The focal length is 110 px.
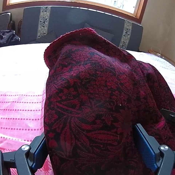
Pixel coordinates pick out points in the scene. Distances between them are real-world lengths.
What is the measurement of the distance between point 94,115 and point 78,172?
0.165 feet

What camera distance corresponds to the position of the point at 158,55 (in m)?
1.206

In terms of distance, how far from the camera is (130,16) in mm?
1261

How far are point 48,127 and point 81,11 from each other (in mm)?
1295

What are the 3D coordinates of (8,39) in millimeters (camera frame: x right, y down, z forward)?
(-660, -405, 693)

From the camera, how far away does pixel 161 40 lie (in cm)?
150.8

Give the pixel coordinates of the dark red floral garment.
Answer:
(93, 98)

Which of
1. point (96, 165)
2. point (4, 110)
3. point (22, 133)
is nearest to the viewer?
point (96, 165)

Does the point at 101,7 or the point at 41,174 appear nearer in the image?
the point at 41,174

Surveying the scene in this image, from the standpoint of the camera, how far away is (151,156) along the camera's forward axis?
6.1 centimetres

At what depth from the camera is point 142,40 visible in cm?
149.0

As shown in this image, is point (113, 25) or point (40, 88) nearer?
point (40, 88)

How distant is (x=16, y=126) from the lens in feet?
0.487

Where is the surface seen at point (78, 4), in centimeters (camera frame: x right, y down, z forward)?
(-12.1, -101.7, 109.7)

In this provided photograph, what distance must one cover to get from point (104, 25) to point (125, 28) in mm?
278

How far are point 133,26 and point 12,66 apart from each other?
4.674 ft

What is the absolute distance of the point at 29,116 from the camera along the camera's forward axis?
17.2cm

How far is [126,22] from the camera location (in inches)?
45.86
